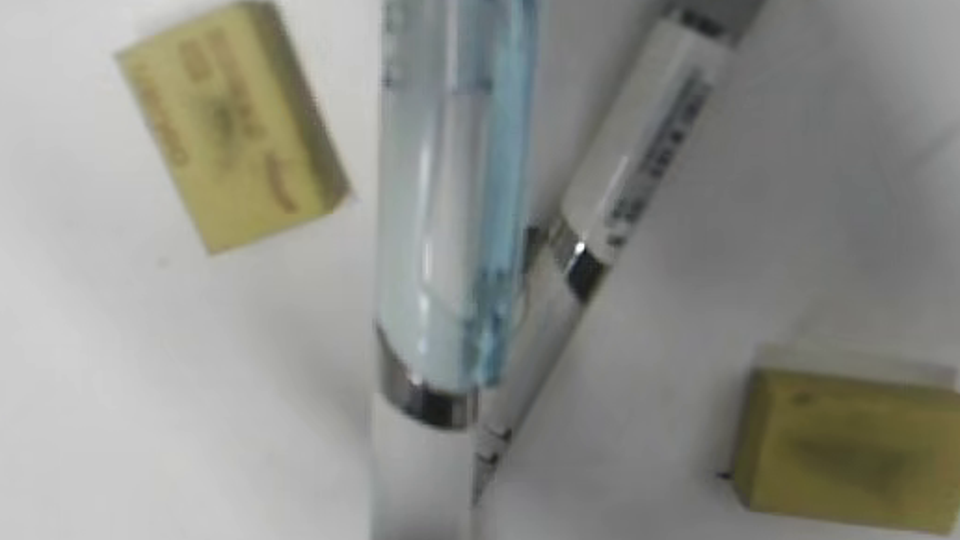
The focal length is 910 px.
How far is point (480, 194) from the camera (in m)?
0.09
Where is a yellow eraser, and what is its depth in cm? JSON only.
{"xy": [216, 82], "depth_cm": 13.1}
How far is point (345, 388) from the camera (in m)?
0.16
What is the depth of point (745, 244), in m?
0.14
